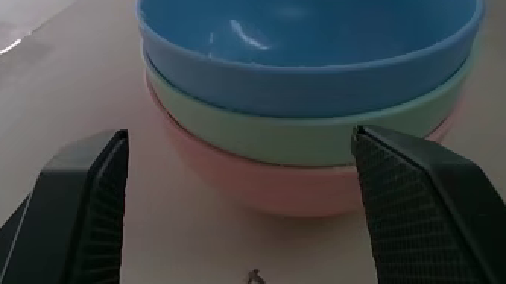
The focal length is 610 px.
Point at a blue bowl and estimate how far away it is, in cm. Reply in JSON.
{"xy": [289, 31], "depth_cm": 28.6}
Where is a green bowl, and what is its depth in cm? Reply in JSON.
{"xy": [294, 142], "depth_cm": 19.7}
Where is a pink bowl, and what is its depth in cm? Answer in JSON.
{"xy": [266, 187], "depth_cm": 21.1}
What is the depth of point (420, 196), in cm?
7.6
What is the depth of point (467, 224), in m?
0.068
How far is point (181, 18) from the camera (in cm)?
26.7
